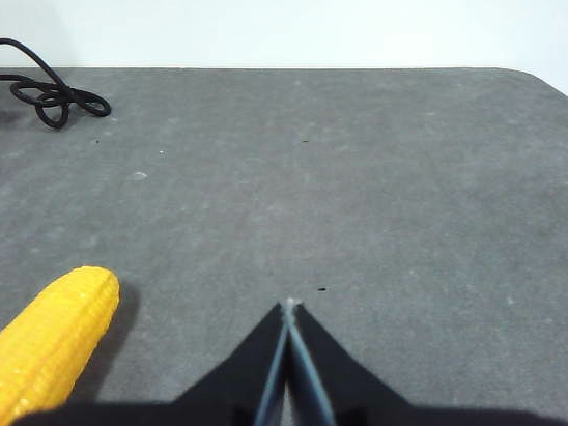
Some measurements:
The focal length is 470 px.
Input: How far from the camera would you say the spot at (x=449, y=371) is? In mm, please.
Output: ~259 millimetres
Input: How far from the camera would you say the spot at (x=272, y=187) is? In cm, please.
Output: ~43.4 centimetres
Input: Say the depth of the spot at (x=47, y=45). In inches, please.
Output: ~29.0 inches
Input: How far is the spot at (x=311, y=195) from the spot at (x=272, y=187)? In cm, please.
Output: ~3.9 centimetres
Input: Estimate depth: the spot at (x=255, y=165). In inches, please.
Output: ~18.5 inches
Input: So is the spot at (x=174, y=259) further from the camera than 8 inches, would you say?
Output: yes
